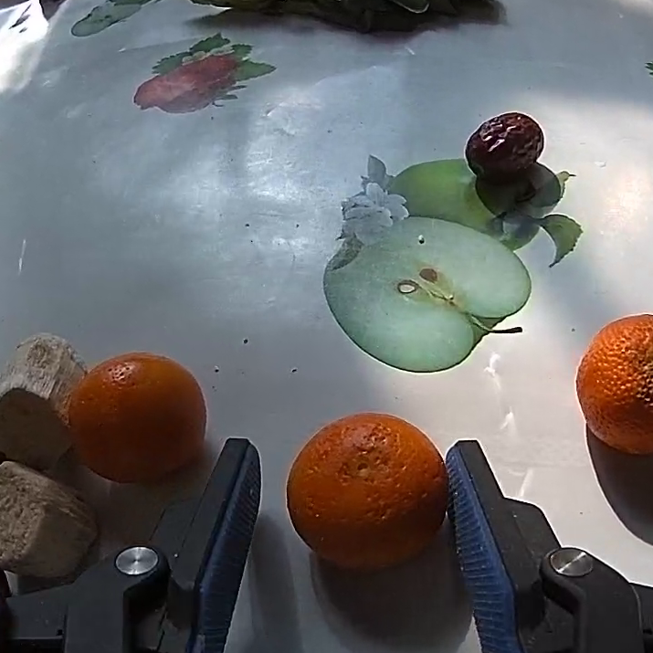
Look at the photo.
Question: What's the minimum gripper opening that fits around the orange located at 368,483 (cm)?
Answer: 3.2 cm wide.

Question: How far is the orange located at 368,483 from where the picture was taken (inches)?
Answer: Estimated at 4.1 in.

